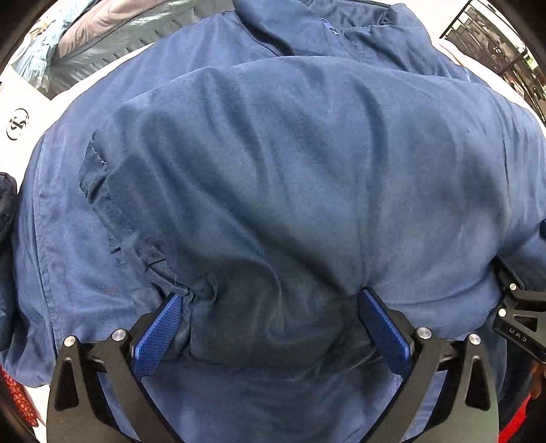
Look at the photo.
1. Estimate how far the spot at (x=110, y=218) lies from the spot at (x=435, y=282) in the physical scene. [cm] Leave out the unit.
20.2
2. Determine whether the spot at (x=166, y=317) is positioned at a distance of less than 20 cm from the camera.
yes
3. distance camera the spot at (x=313, y=200)
[cm] Leave out the unit.
9.3
4. Along the viewing direction, how far away is the spot at (x=351, y=90), in cm? Leave out the unit.
9.5
5. For this image, determine the depth of the spot at (x=269, y=333). [cm] Leave out the unit.
9.6
